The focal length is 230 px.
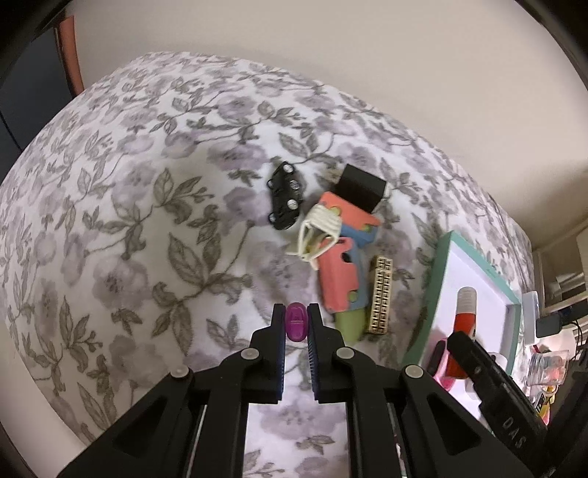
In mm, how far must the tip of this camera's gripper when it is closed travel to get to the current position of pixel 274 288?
76

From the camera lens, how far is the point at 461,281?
250mm

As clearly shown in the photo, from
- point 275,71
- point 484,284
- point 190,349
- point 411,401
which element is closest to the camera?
point 411,401

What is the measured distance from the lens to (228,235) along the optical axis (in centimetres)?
21.4

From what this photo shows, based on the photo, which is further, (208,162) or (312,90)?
(312,90)

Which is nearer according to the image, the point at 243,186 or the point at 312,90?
the point at 243,186

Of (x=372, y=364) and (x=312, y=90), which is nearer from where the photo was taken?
(x=372, y=364)

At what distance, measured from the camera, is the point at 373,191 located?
0.727 feet

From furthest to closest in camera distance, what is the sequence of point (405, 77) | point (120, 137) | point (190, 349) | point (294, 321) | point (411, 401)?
point (405, 77), point (120, 137), point (190, 349), point (294, 321), point (411, 401)

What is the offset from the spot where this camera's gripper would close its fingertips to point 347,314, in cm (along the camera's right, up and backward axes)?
(4.9, -2.0, -6.3)

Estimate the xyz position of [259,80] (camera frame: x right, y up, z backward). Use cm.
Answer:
(-6.5, 32.8, -33.5)

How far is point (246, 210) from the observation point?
0.749 feet

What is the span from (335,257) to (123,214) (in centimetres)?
23.3

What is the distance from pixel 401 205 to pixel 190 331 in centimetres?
28.7

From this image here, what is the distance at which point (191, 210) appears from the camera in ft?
0.708

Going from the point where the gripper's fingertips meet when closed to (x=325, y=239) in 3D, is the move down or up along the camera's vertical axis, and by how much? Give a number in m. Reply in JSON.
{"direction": "up", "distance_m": 0.046}

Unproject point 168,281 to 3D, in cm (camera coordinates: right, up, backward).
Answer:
(-11.5, -2.7, -18.6)

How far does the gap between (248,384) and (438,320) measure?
0.813 feet

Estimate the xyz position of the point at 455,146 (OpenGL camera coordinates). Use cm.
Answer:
(34.2, 22.5, -34.6)

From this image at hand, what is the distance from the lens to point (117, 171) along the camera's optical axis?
214 millimetres

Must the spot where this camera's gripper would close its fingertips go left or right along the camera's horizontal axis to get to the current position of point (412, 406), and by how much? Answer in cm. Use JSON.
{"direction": "right", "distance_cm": 3.8}

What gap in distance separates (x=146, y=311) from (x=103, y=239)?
0.101 metres

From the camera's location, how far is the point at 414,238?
259mm

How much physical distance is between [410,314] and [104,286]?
0.327m

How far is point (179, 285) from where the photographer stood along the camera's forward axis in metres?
0.187

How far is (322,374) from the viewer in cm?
7.3

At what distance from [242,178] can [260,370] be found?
0.703ft
